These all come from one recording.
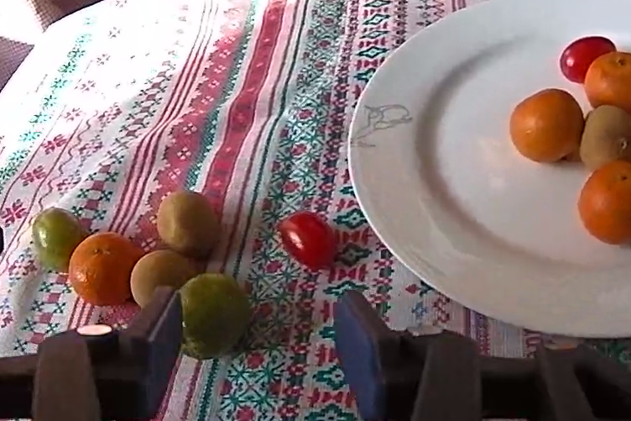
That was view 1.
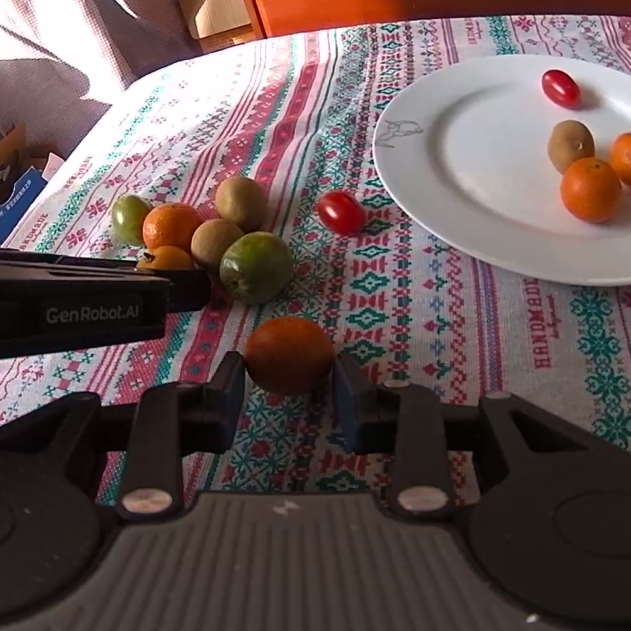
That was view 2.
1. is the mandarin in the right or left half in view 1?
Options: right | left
left
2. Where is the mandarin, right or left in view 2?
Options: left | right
right
